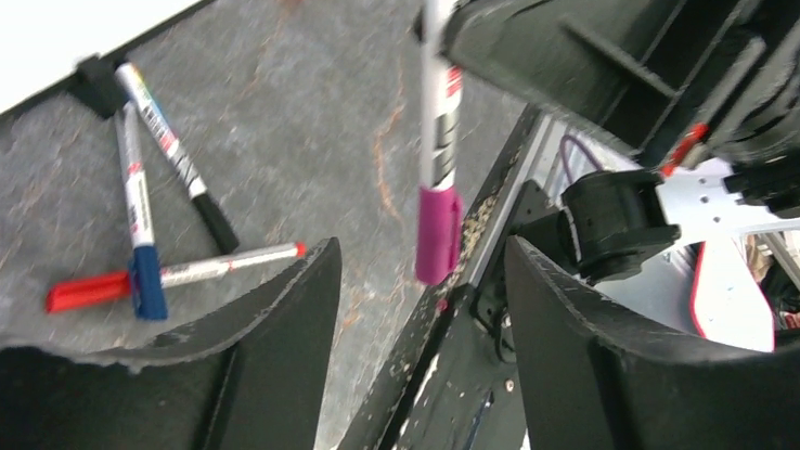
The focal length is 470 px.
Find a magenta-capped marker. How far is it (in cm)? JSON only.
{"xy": [439, 203], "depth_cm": 14.8}
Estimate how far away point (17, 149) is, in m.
0.247
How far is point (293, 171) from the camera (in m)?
0.352
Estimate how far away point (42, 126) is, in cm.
25.8
